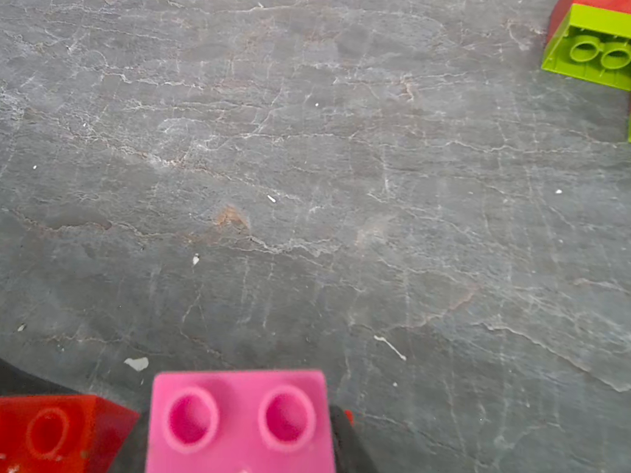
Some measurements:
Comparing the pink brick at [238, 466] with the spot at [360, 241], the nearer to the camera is the pink brick at [238, 466].
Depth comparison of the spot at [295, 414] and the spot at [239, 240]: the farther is the spot at [239, 240].
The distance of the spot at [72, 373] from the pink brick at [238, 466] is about 15.3 centimeters.
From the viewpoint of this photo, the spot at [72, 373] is 17.9 centimeters away.
